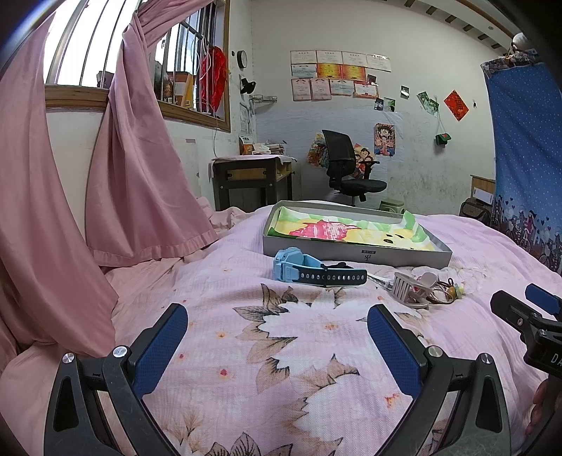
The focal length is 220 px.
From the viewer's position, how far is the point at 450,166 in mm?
1866

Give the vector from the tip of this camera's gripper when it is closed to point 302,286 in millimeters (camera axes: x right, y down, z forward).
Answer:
(26, 9, 91)

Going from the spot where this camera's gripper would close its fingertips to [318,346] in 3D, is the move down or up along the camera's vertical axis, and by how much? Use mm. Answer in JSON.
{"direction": "down", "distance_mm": 48}

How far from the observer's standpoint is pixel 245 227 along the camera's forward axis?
48.3cm

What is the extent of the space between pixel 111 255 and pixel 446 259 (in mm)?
770

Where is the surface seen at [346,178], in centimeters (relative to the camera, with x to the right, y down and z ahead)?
(71.5, -68.9, 210.6)

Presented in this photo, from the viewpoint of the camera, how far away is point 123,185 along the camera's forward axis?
1.490 ft

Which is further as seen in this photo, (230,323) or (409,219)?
(409,219)

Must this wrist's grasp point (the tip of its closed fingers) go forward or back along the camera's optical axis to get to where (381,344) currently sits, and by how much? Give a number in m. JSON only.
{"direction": "back", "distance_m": 0.043}

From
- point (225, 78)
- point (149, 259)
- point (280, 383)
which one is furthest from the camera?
point (225, 78)

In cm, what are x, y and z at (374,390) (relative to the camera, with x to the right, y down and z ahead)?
(7.0, 10.5, 11.7)

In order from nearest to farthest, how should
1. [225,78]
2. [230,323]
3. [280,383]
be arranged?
[280,383] < [230,323] < [225,78]

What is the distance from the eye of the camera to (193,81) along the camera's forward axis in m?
0.814

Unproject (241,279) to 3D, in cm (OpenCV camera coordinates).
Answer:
(-4.3, 4.1, 25.5)

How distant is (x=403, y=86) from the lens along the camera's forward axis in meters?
1.649

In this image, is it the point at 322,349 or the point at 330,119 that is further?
the point at 330,119

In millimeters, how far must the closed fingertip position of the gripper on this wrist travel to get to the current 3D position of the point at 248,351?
67

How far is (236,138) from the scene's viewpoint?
158.0 cm

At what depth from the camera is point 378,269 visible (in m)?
0.301

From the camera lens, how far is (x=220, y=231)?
0.842m

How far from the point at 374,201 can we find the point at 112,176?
2.361 meters

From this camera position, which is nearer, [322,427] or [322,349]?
[322,427]

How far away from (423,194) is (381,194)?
0.557m

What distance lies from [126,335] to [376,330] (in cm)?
36.6

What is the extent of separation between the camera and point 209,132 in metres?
1.128

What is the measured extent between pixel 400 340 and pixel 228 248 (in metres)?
0.302

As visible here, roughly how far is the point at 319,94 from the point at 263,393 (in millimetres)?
2507
